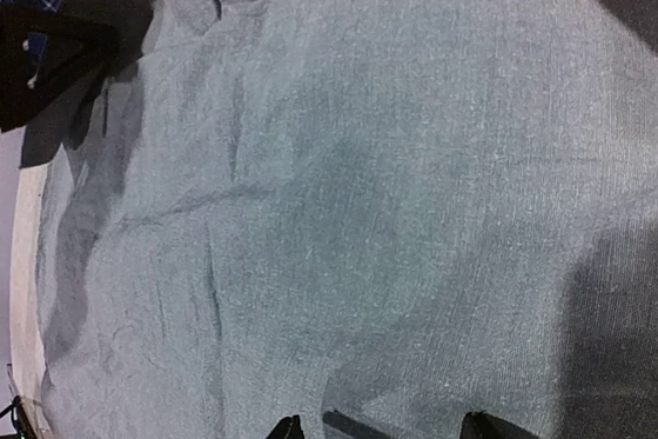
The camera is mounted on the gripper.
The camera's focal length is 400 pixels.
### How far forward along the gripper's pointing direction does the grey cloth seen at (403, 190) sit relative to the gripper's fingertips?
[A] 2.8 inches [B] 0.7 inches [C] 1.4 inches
[C]

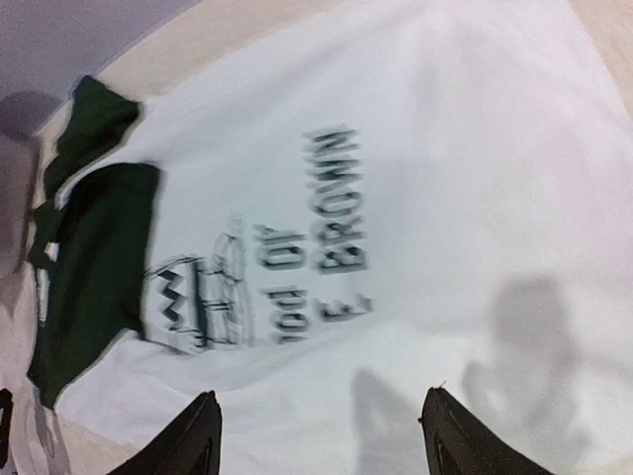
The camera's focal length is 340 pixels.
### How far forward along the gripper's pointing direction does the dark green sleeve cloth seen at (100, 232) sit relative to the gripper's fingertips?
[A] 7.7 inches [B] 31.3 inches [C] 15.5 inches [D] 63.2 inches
[A]

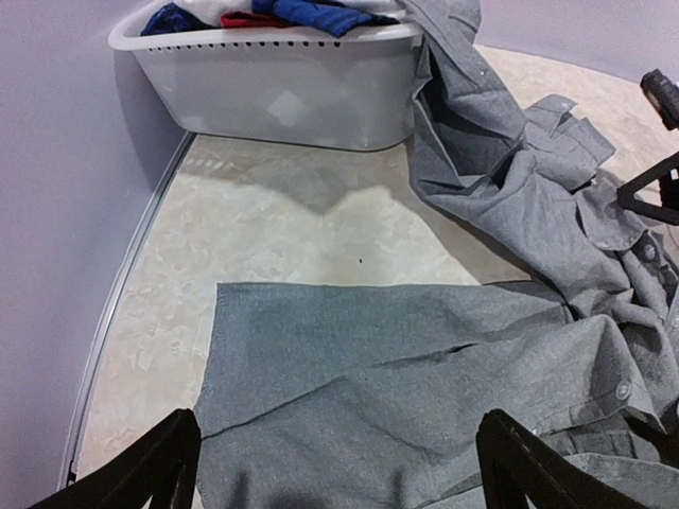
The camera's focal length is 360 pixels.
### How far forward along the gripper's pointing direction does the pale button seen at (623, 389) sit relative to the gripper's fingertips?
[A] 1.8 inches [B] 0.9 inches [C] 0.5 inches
[A]

